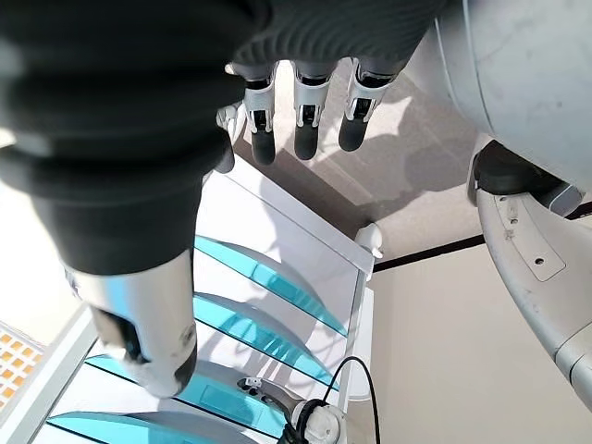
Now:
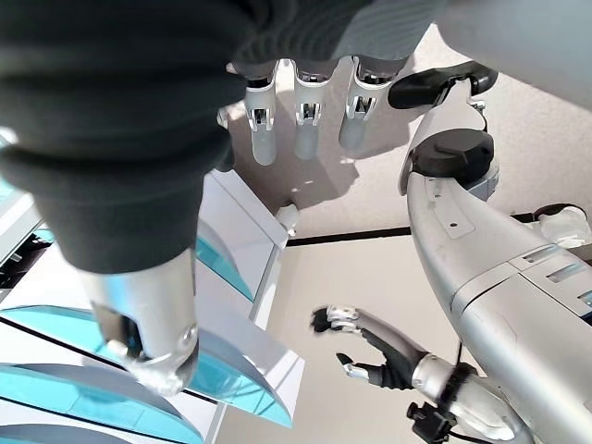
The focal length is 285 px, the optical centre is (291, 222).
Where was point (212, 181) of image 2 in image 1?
[280, 217]
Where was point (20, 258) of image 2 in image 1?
hidden
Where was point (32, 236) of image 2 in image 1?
hidden
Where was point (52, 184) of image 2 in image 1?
on the gripper
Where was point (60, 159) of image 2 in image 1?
on the gripper
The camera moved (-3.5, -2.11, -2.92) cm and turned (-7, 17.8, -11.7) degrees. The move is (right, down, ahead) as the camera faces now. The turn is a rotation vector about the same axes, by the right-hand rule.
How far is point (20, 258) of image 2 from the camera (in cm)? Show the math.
Same point in image 1: hidden, so can't triangulate
Depth by eye ≈ 39.6 cm
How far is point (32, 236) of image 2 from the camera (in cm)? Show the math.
Same point in image 1: hidden, so can't triangulate
Depth by eye ≈ 41.2 cm
